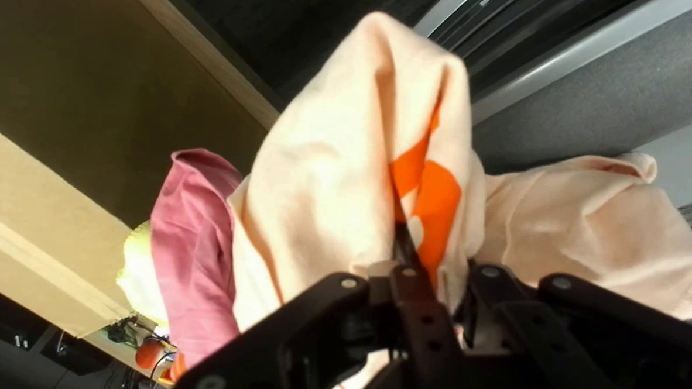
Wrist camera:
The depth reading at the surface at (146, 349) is one hundred twenty-five centimetres.
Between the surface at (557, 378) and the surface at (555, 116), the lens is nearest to the surface at (557, 378).
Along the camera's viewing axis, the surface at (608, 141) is seventeen centimetres out.
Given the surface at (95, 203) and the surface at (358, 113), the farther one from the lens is the surface at (95, 203).
